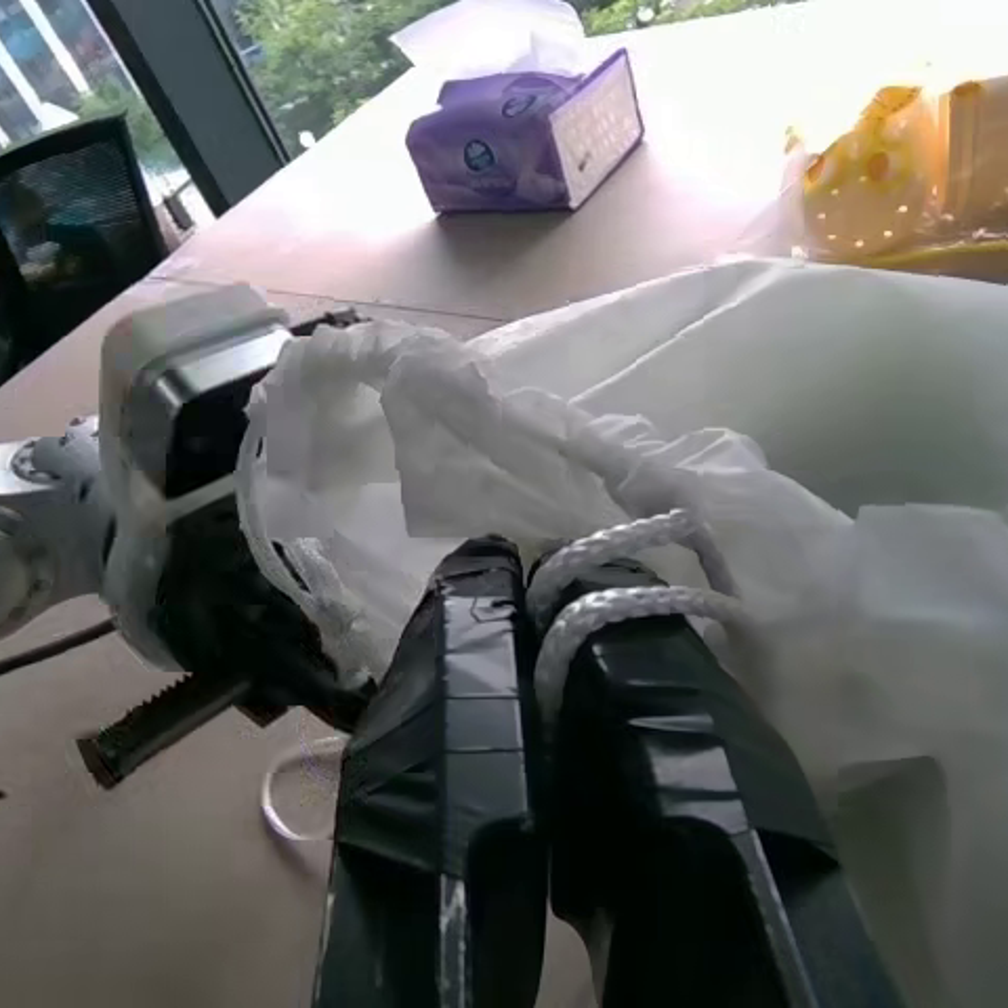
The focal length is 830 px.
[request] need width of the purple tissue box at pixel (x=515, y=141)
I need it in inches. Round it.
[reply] 3 inches
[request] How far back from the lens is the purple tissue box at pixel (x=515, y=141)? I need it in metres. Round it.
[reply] 0.47 metres
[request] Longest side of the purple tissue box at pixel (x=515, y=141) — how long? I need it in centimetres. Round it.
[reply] 14 centimetres
